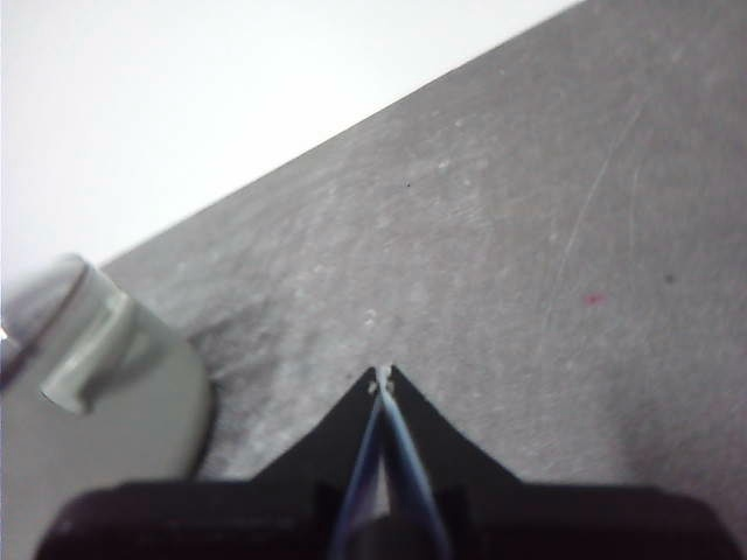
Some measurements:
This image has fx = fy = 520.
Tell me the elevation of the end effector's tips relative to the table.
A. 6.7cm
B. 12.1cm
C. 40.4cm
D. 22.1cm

B

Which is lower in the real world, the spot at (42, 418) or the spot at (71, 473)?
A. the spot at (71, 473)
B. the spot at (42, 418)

A

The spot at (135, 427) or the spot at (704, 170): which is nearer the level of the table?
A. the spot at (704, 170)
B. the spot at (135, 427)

A

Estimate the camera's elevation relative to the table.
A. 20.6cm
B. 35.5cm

A

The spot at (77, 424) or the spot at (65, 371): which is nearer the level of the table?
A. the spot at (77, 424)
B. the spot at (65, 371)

A

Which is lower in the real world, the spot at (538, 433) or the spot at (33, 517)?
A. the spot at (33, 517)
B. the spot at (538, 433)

B

